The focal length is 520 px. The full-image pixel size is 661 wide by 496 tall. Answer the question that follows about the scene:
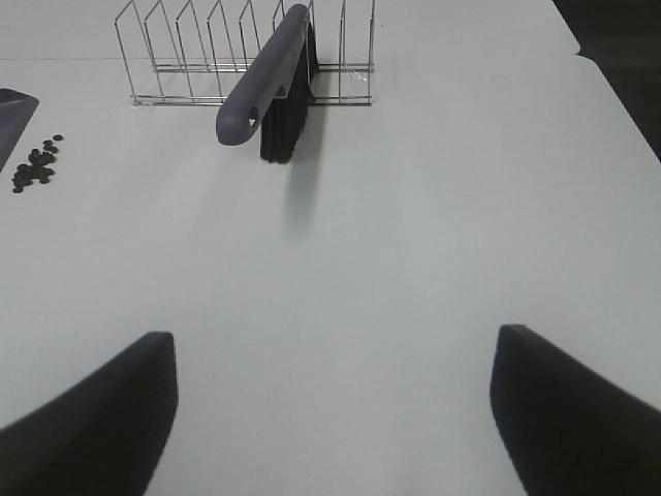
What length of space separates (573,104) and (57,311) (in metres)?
0.599

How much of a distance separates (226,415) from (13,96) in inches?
21.35

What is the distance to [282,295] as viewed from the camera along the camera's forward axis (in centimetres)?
44.7

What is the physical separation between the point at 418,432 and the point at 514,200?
0.856ft

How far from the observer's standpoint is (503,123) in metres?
0.607

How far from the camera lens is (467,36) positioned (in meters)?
0.753

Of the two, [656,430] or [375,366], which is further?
[375,366]

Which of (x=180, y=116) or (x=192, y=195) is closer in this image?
(x=192, y=195)

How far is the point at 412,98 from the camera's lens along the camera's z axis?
65.0 centimetres

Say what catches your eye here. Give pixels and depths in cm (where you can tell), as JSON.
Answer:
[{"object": "beans", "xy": [37, 165], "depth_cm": 57.7}, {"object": "wire rack", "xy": [238, 52]}, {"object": "brush", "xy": [271, 78], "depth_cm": 45.6}]

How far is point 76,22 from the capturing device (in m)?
0.821

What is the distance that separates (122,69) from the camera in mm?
718

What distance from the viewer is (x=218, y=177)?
1.829 ft

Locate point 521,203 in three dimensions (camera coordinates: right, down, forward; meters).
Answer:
(0.189, -0.027, 0.516)

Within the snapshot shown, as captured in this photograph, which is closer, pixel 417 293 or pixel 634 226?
pixel 417 293

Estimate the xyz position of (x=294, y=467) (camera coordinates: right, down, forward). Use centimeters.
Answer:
(-2.4, 15.9, 34.9)

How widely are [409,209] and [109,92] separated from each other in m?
0.430

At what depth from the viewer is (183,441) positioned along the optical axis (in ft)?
1.191
